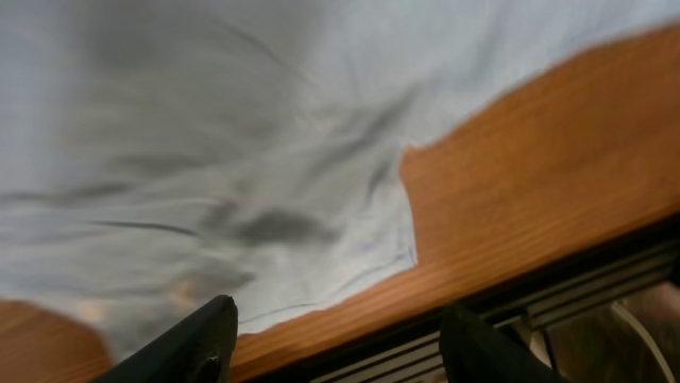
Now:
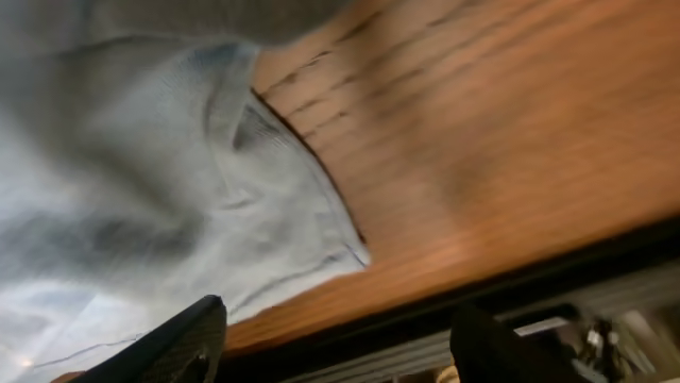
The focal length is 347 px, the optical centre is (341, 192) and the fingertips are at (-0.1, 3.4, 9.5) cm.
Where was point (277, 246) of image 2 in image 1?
[375, 245]
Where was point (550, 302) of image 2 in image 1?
[509, 306]
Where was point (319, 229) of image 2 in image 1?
[398, 237]
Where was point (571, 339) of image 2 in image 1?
[524, 334]
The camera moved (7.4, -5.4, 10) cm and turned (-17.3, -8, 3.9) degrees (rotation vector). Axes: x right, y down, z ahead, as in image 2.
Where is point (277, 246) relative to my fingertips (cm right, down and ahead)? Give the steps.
In image 1: (375, 245)
Lens distortion: small
With the camera's turn undone = (375, 245) rotated by (17.3, 8, -3.9) degrees = (425, 135)
Disparity in x = 425 - 277 = 148 px
Pixels from centre = 425 - 341 = 84 px
Depth = (focal length * move right - pixels from centre * move ahead) / disparity = (347 * 7.4 - 84 * 10) / 148 = (2567.8 - 840) / 148 = 1727.8 / 148 = 11.7 cm
Right of the camera = (x - centre x) * depth / focal length = (277 - 341) * 11.7 / 347 = -2.2 cm
Down from the camera = (y - centre y) * depth / focal length = (246 - 192) * 11.7 / 347 = 1.8 cm
From the fingertips = (right, down, depth) - fingertips = (-2.2, 1.8, 11.7) - (-0.1, 3.4, 9.5) = (-2.1, -1.6, 2.2) cm
Between the fingers? no
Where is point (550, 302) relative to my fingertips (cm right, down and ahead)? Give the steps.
In image 1: (509, 306)
Lens distortion: small
With the camera's turn undone = (509, 306) rotated by (17.3, 8, -3.9) degrees = (568, 188)
Disparity in y = 188 - 302 = -114 px
Pixels from centre = 188 - 192 = -4 px
Depth = (focal length * move down - pixels from centre * move ahead) / disparity = (347 * (-5.4) - (-4) * 10) / (-114) = (-1873.8 - (-40)) / (-114) = -1833.8 / (-114) = 16.1 cm
Right of the camera = (x - centre x) * depth / focal length = (550 - 341) * 16.1 / 347 = 9.7 cm
Down from the camera = (y - centre y) * depth / focal length = (302 - 192) * 16.1 / 347 = 5.1 cm
From the fingertips = (right, down, depth) - fingertips = (9.7, 5.1, 16.1) - (-0.1, 3.4, 9.5) = (9.8, 1.7, 6.6) cm
Between the fingers? no
